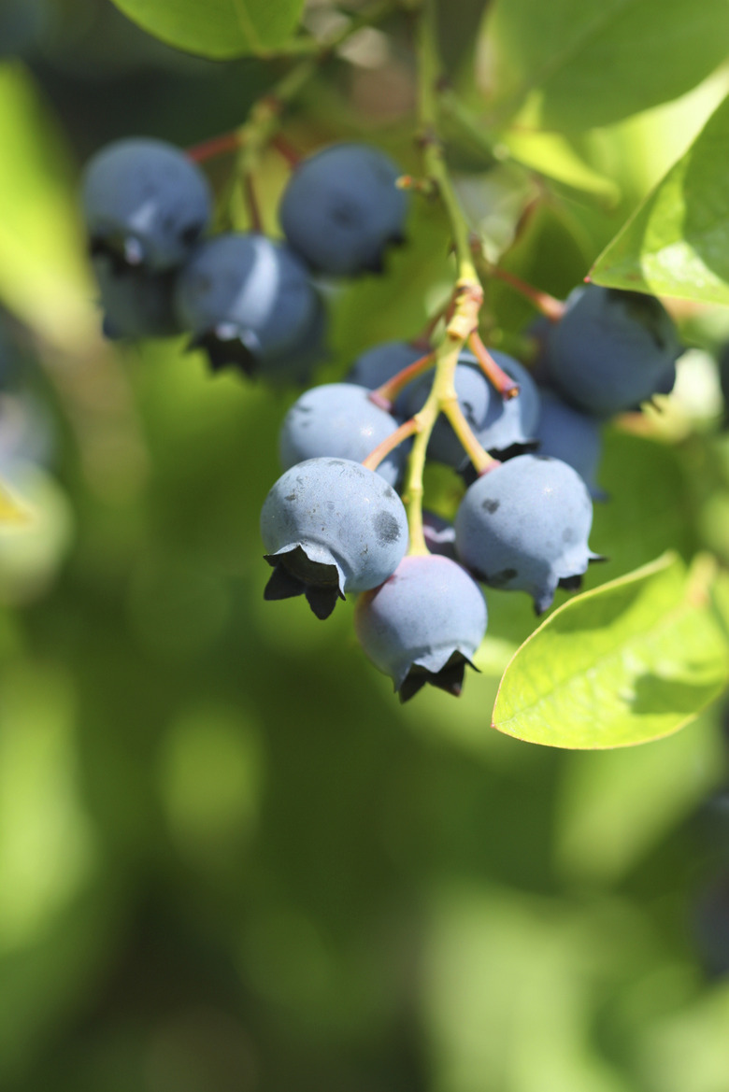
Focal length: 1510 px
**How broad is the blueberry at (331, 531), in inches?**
0.6 in.

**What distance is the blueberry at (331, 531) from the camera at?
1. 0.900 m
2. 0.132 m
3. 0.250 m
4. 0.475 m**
2. 0.132 m

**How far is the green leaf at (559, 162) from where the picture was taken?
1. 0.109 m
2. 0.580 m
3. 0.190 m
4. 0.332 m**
3. 0.190 m

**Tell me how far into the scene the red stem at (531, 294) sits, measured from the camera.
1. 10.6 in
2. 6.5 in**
2. 6.5 in

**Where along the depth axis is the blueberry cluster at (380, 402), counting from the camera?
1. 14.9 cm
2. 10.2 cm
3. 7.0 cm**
1. 14.9 cm

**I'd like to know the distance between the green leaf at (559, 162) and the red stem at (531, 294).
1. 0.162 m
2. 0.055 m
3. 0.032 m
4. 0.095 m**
3. 0.032 m

